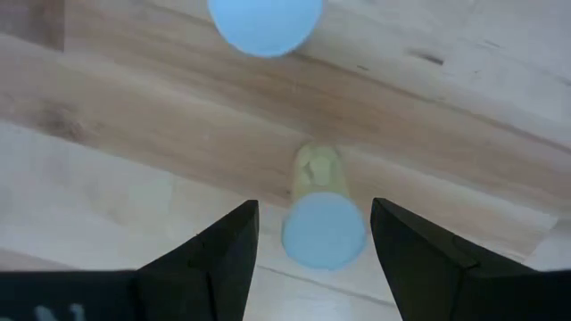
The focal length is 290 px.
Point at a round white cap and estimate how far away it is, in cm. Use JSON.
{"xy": [322, 222], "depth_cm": 8.4}
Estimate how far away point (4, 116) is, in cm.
14.3
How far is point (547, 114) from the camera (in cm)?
12.8
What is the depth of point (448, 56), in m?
0.121
